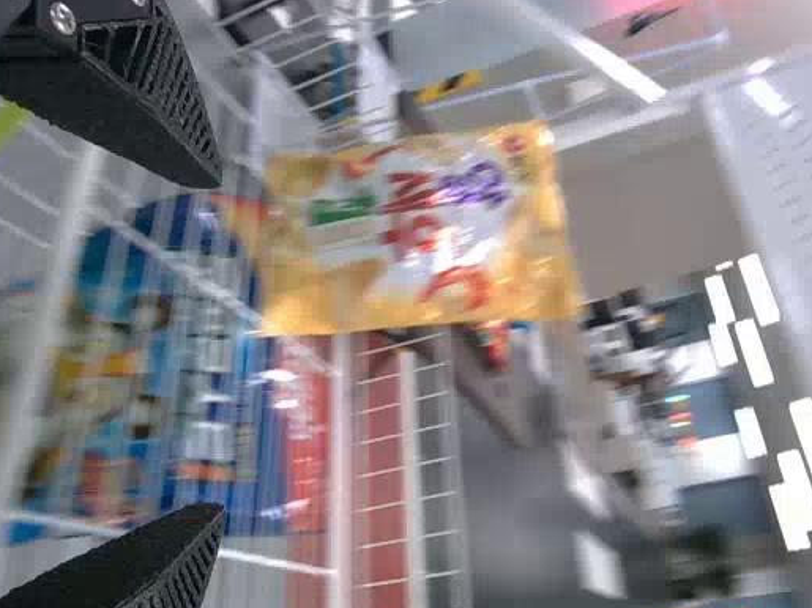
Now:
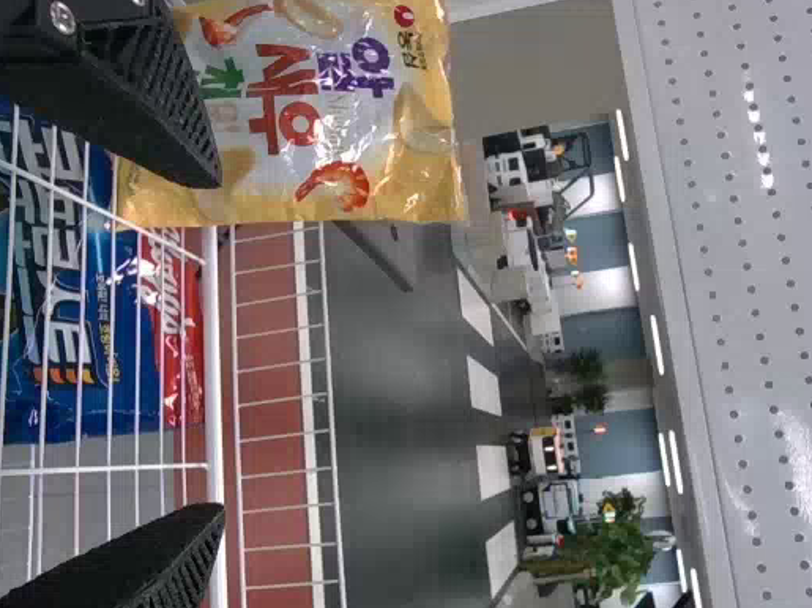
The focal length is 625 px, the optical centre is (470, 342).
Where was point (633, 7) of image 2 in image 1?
[725, 114]
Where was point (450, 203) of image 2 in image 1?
[566, 303]
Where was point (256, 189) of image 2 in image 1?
[384, 294]
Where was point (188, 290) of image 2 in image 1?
[317, 399]
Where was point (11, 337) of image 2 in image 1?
[163, 435]
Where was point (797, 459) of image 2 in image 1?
out of view
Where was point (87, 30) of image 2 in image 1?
on the gripper
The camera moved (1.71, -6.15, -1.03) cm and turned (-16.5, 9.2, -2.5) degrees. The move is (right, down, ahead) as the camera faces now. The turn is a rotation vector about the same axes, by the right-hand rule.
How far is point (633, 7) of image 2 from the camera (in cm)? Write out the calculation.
In image 1: (725, 114)
Lens distortion: small
With the camera's turn undone = (725, 114) rotated by (16.5, -9.2, 2.5) degrees = (659, -88)
Shift in y = -88 − 7 = -95 px
Pixels from centre = -88 − 342 = -430 px
Depth = (focal length × move down − pixels from centre × move ahead) ÷ shift = (625 × (-6.15) − (-430) × (-1.03)) ÷ (-95) = (-3843.75 − 442.9) ÷ (-95) = -4286.65 ÷ (-95) = 45.1 cm
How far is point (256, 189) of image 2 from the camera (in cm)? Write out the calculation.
In image 1: (384, 294)
Lens distortion: small
With the camera's turn undone = (384, 294) rotated by (16.5, -9.2, 2.5) degrees = (275, 91)
Shift in y = 91 − 189 = -98 px
Pixels from centre = 91 − 342 = -251 px
Depth = (focal length × move down − pixels from centre × move ahead) ÷ shift = (625 × (-6.15) − (-251) × (-1.03)) ÷ (-98) = (-3843.75 − 258.53) ÷ (-98) = -4102.28 ÷ (-98) = 41.9 cm
